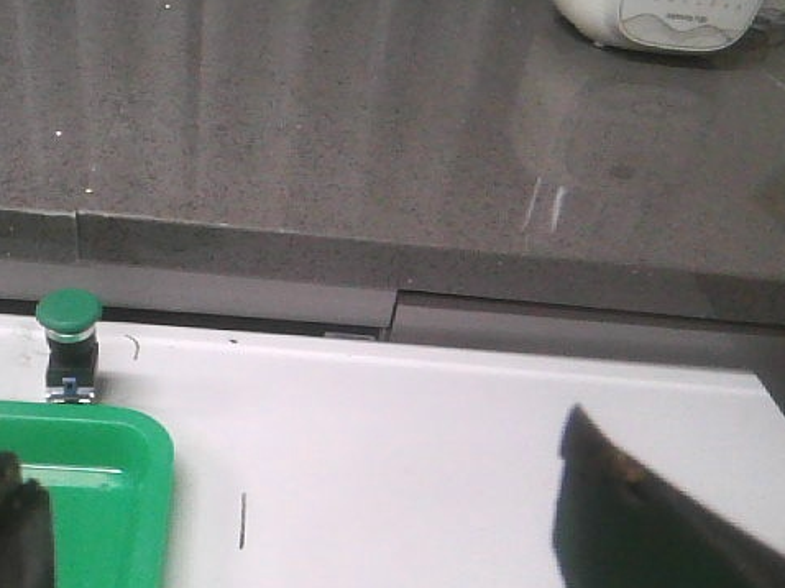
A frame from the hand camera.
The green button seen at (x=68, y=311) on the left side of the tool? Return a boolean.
True

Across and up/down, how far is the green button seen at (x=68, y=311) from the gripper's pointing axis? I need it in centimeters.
left: 13.3, down: 11.5

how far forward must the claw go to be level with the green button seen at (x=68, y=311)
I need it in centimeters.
34.9

